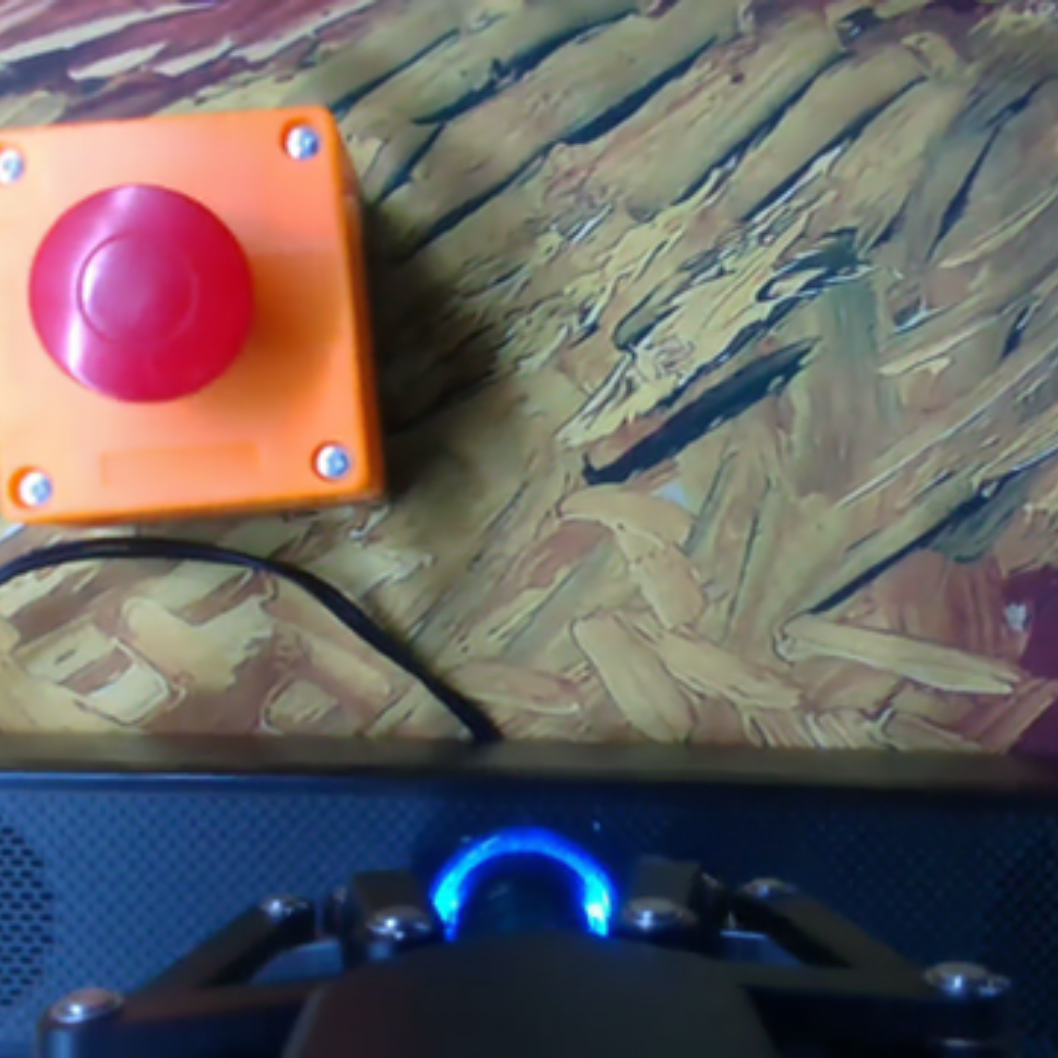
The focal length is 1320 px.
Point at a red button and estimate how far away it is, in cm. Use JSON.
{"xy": [139, 265], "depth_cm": 23.8}
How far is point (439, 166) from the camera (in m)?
0.33
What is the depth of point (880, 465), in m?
0.33
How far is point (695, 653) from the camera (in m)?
0.33
